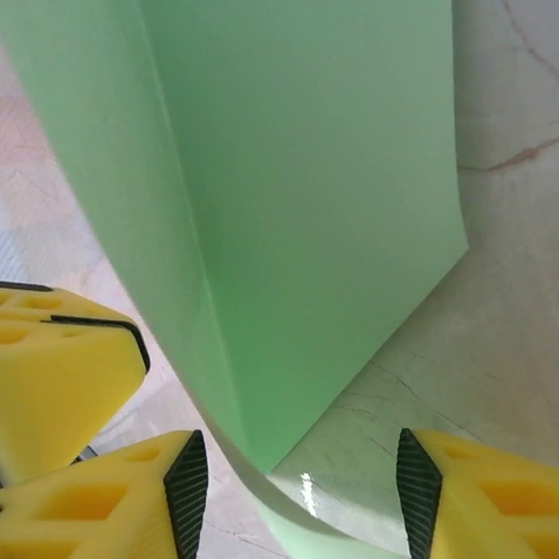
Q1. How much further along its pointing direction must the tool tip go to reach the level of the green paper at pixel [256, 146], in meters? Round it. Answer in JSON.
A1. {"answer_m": 0.05}

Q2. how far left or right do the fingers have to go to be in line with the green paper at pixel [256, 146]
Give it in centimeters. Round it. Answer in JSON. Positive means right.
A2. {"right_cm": -1}

